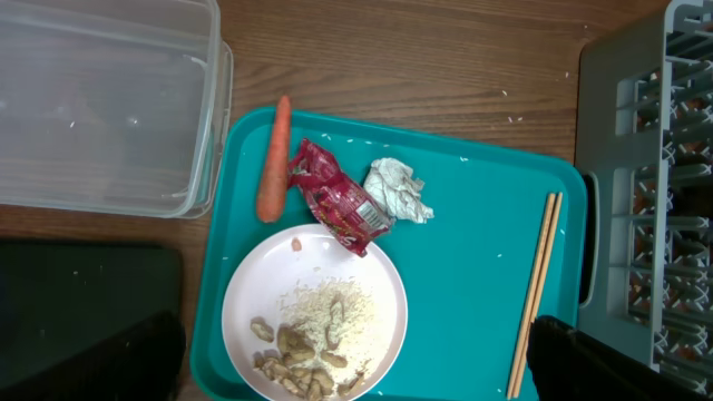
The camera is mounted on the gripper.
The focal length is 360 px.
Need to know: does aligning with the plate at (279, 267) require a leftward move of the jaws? Yes.
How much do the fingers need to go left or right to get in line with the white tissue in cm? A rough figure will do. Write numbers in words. Four centimetres to the right.
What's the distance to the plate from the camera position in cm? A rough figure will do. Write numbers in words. Thirty-eight centimetres.
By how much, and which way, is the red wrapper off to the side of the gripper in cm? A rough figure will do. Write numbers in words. One centimetre to the left.
